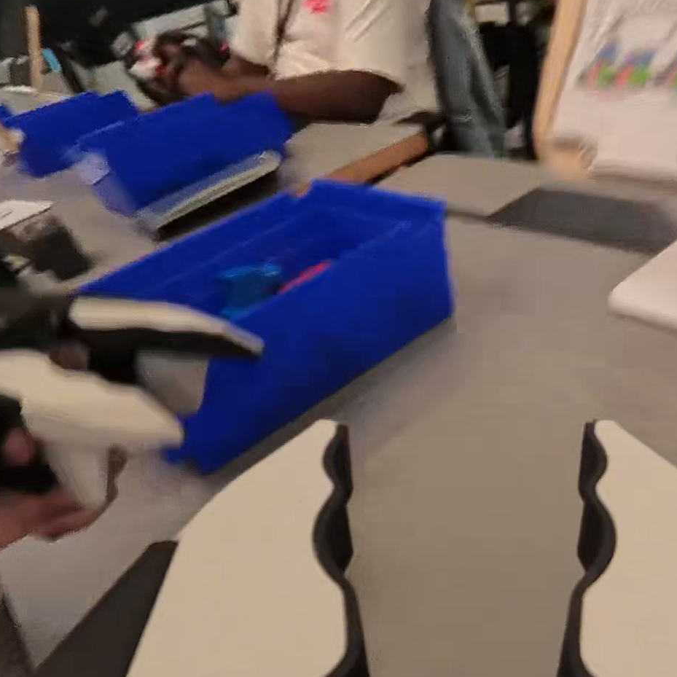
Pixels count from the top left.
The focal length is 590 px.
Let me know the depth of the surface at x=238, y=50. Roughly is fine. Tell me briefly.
Depth: 166 centimetres.
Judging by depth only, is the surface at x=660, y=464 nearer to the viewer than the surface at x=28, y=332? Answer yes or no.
yes
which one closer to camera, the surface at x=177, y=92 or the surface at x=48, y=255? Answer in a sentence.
That would be the surface at x=48, y=255.
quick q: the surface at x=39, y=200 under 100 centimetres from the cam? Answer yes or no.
no
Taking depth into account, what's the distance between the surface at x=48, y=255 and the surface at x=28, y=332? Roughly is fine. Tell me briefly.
Best guess: 60 centimetres.
